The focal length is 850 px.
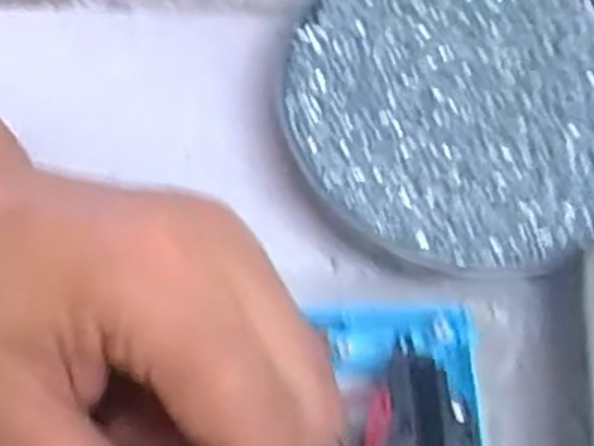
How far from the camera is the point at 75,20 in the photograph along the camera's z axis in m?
0.335

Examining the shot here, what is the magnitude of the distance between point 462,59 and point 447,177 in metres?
0.050

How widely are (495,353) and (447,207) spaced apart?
62mm

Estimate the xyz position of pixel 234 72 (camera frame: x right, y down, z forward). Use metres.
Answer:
(-0.024, -0.057, 0.326)

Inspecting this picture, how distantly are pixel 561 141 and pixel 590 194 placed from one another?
0.072ft

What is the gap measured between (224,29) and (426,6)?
0.077m

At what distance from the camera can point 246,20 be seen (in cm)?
32.9

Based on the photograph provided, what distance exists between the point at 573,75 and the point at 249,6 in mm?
124

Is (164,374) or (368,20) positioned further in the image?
(368,20)

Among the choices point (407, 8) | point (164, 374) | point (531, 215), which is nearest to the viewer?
point (164, 374)

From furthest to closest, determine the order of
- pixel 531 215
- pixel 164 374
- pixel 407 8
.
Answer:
pixel 407 8 → pixel 531 215 → pixel 164 374

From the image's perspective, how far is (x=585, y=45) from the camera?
31.7cm

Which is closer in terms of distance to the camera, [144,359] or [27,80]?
[144,359]

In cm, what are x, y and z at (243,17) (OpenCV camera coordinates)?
(-2.0, -7.8, 33.0)

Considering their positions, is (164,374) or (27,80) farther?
(27,80)

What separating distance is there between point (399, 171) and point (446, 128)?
0.087 ft

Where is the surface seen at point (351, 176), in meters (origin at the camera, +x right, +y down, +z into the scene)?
(0.019, -0.016, 0.297)

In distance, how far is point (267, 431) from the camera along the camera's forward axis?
169mm

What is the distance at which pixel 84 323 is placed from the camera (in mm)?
171

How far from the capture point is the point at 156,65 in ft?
1.083

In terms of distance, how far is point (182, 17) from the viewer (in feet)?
1.091

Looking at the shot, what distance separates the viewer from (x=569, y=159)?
0.303 metres

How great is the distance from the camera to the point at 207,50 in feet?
1.076
